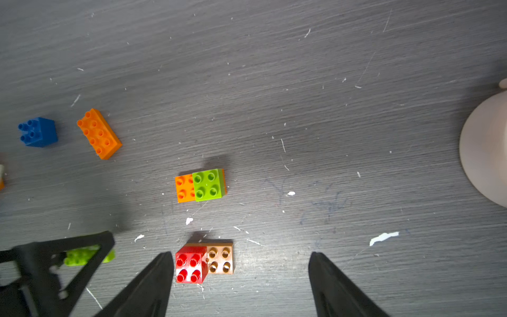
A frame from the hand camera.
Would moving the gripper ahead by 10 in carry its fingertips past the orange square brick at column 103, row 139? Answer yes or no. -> Yes.
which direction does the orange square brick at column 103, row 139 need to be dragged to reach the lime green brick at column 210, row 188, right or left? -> right
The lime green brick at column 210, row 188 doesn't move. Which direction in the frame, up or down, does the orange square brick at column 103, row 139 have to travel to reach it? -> down
